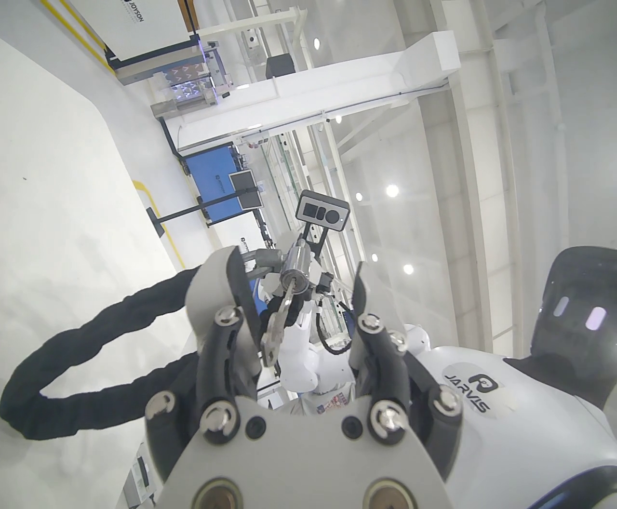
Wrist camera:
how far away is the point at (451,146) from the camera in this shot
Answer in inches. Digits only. 156.5
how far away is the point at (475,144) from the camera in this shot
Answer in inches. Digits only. 133.7
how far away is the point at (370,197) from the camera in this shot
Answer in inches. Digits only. 211.2
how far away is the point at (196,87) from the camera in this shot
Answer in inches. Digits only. 140.6
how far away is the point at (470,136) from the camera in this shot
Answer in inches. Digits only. 132.4
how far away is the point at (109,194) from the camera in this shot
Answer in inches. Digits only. 17.7
